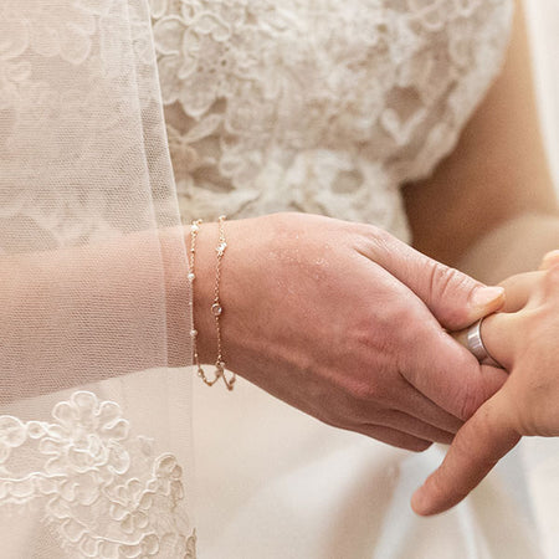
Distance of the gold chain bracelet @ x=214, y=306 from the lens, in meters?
0.445
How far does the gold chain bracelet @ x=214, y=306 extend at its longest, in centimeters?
6.4
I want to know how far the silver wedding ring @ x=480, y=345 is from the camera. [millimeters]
436
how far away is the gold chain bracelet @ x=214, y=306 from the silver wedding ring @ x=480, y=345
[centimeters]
10.2
